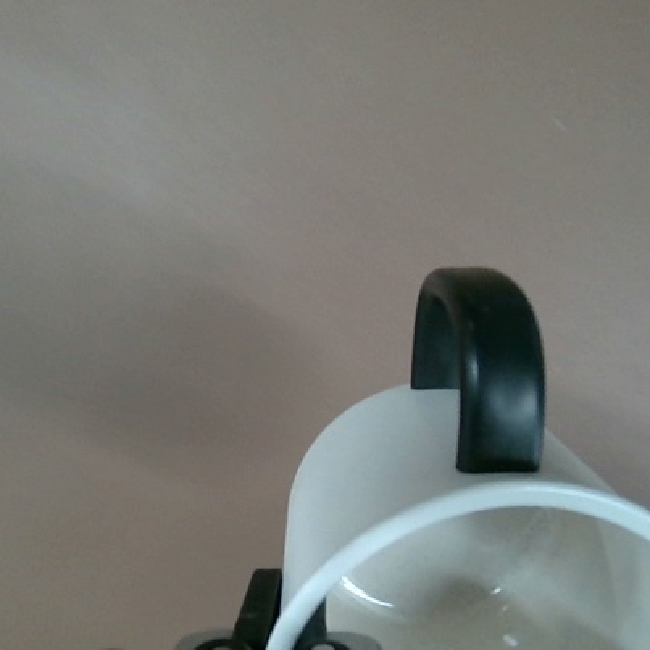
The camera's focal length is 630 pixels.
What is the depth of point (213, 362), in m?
0.362
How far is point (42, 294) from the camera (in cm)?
35.9
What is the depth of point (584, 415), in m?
0.358
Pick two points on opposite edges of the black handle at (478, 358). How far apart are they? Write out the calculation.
Real span ~ 4.3 cm
Edge pixels: (478, 268), (478, 471)
Span in pixels = 471 - 268 = 203 px
